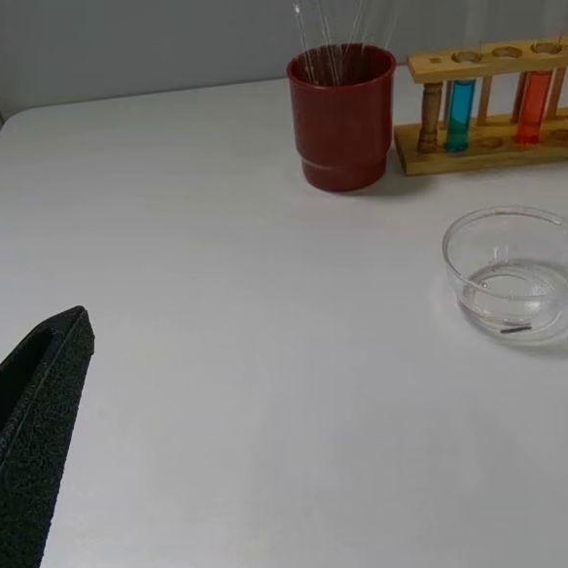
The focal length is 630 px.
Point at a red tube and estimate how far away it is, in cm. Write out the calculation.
Location: (539, 76)
Edge pixels: (525, 144), (540, 71)
Span in the image = √((540 − 525)² + (144 − 71)²) = 75 px
Actual span ≈ 5.5 cm
Distance = focal length × actual span ÷ span in the image = 630 × 5.5 ÷ 75 = 46.2 cm
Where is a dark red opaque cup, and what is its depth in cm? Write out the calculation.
Location: (340, 113)
Edge pixels: (339, 46), (353, 188)
Span in the image = √((353 − 339)² + (188 − 46)²) = 143 px
Actual span ≈ 11.1 cm
Distance = focal length × actual span ÷ span in the image = 630 × 11.1 ÷ 143 = 48.9 cm
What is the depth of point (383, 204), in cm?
48.3
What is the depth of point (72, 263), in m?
0.47
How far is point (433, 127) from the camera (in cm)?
49.3
